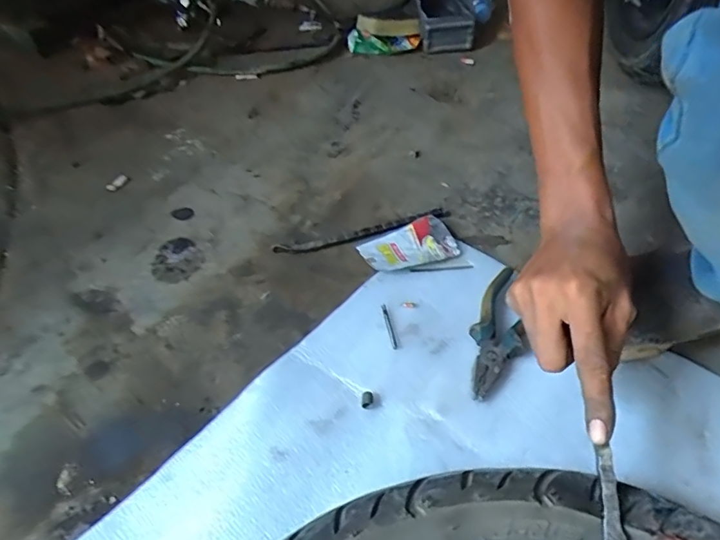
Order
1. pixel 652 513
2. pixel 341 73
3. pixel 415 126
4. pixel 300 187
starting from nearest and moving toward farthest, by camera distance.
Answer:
1. pixel 652 513
2. pixel 300 187
3. pixel 415 126
4. pixel 341 73

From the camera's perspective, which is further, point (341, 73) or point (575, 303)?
point (341, 73)

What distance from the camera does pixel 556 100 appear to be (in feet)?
1.285

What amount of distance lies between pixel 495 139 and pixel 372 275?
0.330 metres

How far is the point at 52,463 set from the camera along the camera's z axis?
1.245 ft

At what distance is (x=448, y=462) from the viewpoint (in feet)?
1.256

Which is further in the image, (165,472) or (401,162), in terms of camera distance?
(401,162)

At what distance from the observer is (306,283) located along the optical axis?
51.1 cm

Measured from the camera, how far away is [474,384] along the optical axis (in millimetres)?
428

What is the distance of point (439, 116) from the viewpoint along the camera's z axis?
756mm

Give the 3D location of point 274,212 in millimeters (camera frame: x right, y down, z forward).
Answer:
(-106, -72, 592)

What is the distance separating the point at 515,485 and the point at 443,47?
2.620 ft

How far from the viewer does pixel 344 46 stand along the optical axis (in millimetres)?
874

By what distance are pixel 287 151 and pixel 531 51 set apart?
1.260 feet

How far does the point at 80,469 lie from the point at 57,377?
0.099 metres

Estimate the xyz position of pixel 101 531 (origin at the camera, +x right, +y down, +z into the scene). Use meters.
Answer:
(-0.186, 0.189, 0.343)

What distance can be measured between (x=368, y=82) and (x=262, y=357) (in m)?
0.559

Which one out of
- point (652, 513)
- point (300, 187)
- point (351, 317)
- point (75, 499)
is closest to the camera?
point (652, 513)

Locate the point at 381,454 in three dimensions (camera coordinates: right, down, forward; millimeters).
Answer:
(17, 150, 386)

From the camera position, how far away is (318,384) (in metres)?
0.427

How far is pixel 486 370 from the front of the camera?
433mm

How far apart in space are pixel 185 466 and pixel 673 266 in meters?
0.485

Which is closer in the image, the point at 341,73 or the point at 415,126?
the point at 415,126
